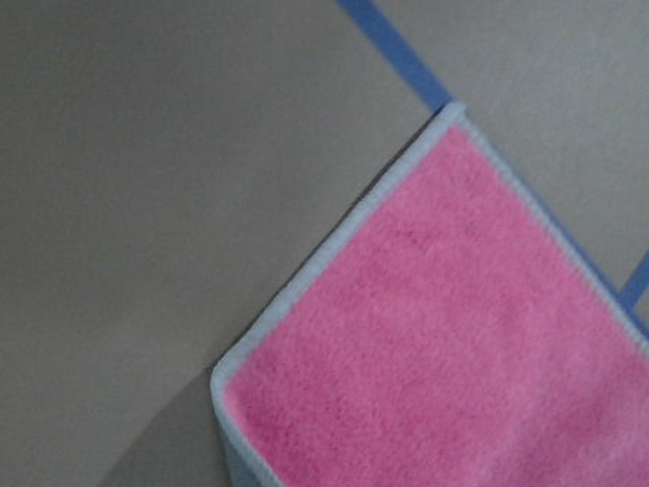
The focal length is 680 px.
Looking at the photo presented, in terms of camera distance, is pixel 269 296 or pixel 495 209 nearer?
pixel 269 296

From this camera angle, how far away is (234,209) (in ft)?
0.699

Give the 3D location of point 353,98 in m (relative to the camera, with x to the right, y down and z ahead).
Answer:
(0.010, -0.048, 0.225)

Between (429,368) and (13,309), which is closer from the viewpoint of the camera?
(13,309)

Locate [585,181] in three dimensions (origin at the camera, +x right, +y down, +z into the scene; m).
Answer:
(0.099, -0.023, 0.258)

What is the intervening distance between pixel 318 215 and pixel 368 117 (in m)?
0.037

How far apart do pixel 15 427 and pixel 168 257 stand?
0.214 feet

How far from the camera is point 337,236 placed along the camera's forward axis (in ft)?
0.736

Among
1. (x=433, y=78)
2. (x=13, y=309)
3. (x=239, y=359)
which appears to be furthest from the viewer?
(x=433, y=78)

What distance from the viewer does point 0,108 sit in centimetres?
19.0

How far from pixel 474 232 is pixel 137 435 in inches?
5.21

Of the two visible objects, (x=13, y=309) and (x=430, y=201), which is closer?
(x=13, y=309)

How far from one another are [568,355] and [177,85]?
17.2 cm

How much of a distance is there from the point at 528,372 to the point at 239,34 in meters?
0.157

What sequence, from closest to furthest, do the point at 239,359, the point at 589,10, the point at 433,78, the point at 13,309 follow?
the point at 13,309
the point at 239,359
the point at 433,78
the point at 589,10

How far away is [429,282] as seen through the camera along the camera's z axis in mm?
236

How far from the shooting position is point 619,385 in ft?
0.869

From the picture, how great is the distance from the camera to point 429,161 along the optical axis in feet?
0.773

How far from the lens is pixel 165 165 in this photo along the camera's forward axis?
20.6 cm

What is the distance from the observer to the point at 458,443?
241 mm

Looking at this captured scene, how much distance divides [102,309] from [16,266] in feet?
0.088

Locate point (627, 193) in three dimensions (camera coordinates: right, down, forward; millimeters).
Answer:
(118, -20, 265)

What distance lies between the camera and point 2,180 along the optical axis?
7.49 inches
